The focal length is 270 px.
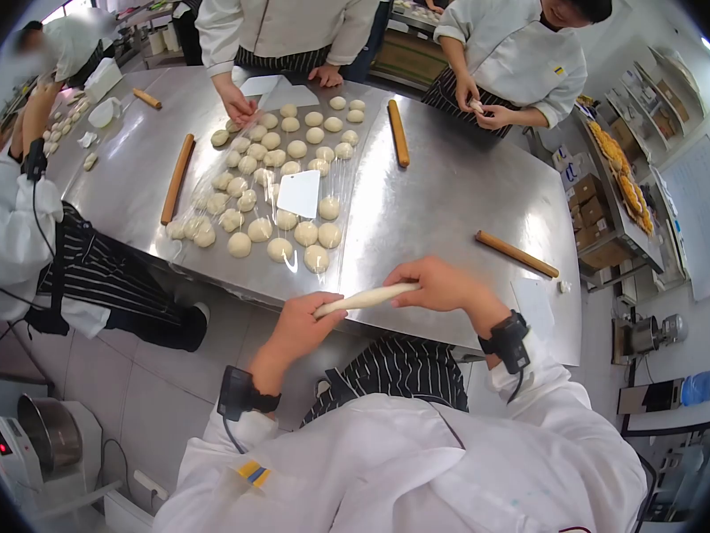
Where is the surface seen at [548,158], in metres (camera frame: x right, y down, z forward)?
(1.786, -1.003, 1.912)

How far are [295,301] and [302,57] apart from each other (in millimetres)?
880

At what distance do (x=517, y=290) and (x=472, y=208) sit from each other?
259 mm

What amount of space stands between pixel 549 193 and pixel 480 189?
0.385 meters

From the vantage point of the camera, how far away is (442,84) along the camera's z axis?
0.818 metres

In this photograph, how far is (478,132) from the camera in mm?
839

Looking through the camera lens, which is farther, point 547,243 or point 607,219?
point 607,219

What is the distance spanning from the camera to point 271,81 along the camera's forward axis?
2.391ft

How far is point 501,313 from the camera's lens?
33.4 centimetres

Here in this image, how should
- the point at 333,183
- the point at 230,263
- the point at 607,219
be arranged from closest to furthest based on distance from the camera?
the point at 230,263 < the point at 333,183 < the point at 607,219

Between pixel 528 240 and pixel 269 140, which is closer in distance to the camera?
pixel 269 140

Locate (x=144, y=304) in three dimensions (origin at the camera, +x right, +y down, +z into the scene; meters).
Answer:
(-0.625, 0.113, 0.626)

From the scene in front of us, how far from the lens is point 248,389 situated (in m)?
0.302

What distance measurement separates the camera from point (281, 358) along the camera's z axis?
1.118 ft

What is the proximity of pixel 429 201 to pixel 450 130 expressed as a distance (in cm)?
34.7

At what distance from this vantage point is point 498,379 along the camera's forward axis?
313 millimetres

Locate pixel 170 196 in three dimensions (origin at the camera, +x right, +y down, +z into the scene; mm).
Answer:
(-442, -167, 531)

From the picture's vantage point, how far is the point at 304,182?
594mm

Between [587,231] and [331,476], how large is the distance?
6.919 ft

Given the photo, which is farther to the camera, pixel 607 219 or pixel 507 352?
pixel 607 219

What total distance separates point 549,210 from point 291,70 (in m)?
1.064

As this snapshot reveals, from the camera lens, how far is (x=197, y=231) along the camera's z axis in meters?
0.512

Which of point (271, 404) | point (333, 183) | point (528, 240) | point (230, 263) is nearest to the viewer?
point (271, 404)
